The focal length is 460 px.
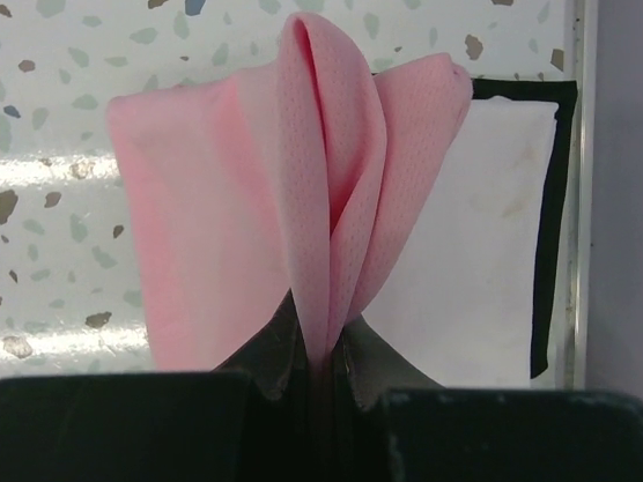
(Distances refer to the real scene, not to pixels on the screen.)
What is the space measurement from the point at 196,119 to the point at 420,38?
6.54 inches

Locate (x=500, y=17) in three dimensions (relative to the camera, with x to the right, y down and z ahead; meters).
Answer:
(0.123, -0.153, 0.308)

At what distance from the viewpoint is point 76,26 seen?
0.293 metres

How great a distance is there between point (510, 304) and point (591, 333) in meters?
0.101

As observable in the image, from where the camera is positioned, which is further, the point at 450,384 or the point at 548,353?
the point at 548,353

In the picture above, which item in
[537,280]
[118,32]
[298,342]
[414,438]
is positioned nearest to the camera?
[414,438]

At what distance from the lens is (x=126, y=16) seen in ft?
0.963

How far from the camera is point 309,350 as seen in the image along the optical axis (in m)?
0.100

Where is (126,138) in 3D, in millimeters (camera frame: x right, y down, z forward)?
(-109, -58, 255)

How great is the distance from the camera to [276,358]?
0.085m

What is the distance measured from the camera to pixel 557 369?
36.7 centimetres

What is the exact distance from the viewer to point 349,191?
0.368ft

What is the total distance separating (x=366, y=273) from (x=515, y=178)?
229 mm

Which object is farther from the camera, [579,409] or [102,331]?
[102,331]

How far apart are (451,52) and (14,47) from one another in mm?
289

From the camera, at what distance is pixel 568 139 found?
300mm

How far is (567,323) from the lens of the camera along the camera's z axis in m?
0.365

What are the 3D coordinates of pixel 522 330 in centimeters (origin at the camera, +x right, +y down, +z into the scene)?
(14.2, 6.3, 32.0)

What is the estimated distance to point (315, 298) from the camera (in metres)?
0.105

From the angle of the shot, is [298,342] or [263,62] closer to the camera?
[298,342]

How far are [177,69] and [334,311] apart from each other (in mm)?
253

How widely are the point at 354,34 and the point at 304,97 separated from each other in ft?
0.734

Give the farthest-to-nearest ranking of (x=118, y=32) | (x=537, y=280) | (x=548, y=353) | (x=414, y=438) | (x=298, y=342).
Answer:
(x=548, y=353)
(x=537, y=280)
(x=118, y=32)
(x=298, y=342)
(x=414, y=438)
